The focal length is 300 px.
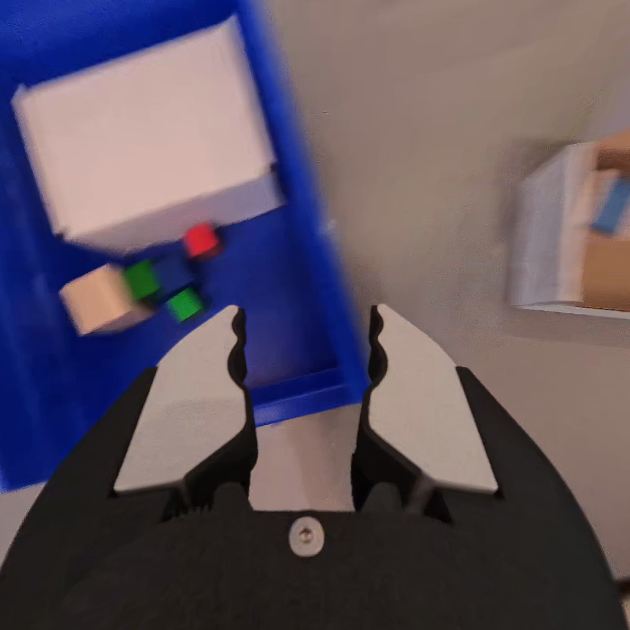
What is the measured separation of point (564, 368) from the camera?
246 mm

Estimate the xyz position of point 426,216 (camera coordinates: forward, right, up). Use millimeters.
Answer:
(256, 93, 81)

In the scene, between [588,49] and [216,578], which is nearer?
[216,578]

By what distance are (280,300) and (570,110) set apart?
0.284 meters

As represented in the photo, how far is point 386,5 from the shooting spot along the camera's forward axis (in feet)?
0.875

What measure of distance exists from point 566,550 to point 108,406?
0.920 ft

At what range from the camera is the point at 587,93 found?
257 mm

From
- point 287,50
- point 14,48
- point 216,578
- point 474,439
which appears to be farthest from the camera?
point 287,50

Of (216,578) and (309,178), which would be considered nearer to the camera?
(216,578)

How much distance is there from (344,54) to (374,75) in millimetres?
31

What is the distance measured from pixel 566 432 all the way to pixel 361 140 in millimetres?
298

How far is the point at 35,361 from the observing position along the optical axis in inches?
7.52

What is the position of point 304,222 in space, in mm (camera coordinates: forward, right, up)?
(197, -8, 59)

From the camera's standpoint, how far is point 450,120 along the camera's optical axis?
260 mm

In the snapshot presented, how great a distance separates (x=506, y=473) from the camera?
0.200 feet

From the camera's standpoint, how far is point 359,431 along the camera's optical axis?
0.239 ft

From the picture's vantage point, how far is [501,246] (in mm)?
253

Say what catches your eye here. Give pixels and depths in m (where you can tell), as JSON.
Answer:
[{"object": "blue bin", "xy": [294, 191]}, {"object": "grey table", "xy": [455, 91], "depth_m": 0.261}, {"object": "shut white box", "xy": [149, 137], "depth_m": 0.207}, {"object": "pale cube", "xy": [97, 300], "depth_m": 0.218}]
